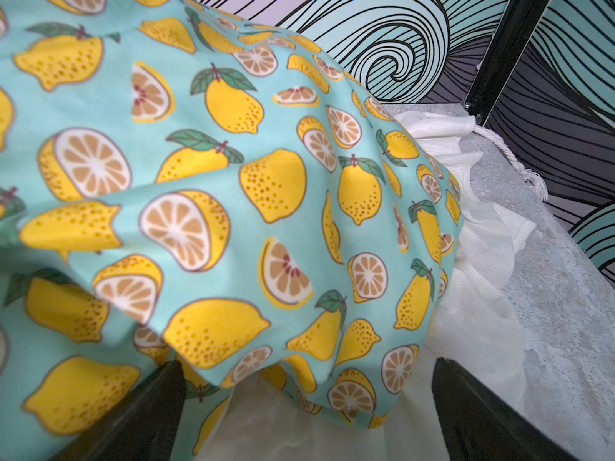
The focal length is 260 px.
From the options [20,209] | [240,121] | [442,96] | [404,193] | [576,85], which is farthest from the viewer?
[442,96]

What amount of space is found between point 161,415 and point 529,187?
14.72 inches

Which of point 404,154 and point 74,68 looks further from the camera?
point 404,154

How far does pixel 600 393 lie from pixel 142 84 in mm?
293

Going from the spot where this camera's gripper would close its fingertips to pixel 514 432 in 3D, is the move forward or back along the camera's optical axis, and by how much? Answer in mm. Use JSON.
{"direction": "back", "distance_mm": 32}

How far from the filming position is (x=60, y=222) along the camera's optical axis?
0.060 metres

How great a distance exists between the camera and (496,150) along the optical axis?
1.102 ft

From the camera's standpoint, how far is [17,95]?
0.065 metres

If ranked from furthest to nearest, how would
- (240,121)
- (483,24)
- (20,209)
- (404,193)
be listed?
1. (483,24)
2. (404,193)
3. (240,121)
4. (20,209)

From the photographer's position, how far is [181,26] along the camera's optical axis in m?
0.095

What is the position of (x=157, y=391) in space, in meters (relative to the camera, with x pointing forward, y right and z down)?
(0.077, -0.046, 0.046)

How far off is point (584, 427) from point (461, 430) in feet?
0.490

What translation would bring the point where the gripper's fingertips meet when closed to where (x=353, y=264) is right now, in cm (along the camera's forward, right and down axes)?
(1.9, 2.3, -3.6)

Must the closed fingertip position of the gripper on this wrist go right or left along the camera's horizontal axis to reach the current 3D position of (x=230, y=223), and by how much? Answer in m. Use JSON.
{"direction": "left", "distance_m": 0.020}

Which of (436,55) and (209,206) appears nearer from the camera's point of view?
(209,206)

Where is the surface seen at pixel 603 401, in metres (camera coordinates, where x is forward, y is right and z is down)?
(0.170, 0.186, 0.101)

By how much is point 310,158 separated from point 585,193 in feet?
1.201

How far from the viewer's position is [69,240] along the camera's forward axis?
6.0cm

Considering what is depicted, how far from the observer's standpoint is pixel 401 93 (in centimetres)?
41.1

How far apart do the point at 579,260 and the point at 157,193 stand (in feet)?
1.086

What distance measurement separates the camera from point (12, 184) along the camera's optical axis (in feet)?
0.201

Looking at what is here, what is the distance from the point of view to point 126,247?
6.5cm

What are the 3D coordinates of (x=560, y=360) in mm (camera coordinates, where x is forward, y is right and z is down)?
(183, 173, 83)

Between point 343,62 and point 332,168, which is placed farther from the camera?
point 343,62

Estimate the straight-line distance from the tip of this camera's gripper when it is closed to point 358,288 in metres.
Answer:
0.041

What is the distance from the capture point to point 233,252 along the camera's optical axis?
72 millimetres

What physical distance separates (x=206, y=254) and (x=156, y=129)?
0.136ft
